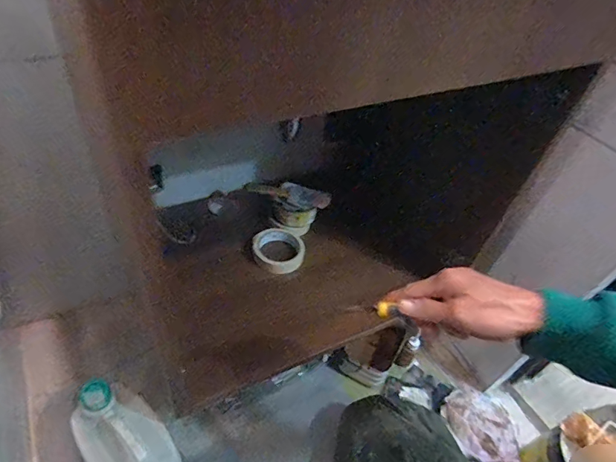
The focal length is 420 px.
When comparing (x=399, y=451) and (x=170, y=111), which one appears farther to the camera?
(x=170, y=111)

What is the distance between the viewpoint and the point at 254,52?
0.702 meters

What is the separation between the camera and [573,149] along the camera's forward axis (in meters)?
0.640

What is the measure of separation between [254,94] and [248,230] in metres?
0.268

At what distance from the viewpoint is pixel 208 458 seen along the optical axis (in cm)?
77.4

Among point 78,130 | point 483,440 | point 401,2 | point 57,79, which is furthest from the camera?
point 483,440

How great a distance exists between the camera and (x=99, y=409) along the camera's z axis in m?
0.559

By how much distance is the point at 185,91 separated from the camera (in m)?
0.735

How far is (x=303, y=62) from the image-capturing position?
2.308 ft

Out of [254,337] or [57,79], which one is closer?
[57,79]

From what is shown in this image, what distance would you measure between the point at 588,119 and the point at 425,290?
1.242 feet

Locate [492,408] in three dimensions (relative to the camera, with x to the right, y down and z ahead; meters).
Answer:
(0.379, 0.370, 0.880)

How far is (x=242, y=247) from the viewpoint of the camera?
2.856 ft

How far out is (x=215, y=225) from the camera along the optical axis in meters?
0.859

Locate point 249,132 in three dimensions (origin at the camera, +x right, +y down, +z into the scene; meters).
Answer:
(-0.113, -0.183, 0.790)

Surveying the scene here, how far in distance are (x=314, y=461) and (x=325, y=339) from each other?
0.793 ft

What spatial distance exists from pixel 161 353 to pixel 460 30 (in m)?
0.751

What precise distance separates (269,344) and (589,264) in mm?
601

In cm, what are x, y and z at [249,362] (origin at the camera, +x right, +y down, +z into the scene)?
(-12.5, 27.7, 85.7)

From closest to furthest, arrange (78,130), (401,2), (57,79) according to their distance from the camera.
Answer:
(401,2) → (57,79) → (78,130)

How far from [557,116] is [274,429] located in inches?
28.29

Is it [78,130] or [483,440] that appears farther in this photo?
[483,440]

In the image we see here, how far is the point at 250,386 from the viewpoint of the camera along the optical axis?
2.755 ft
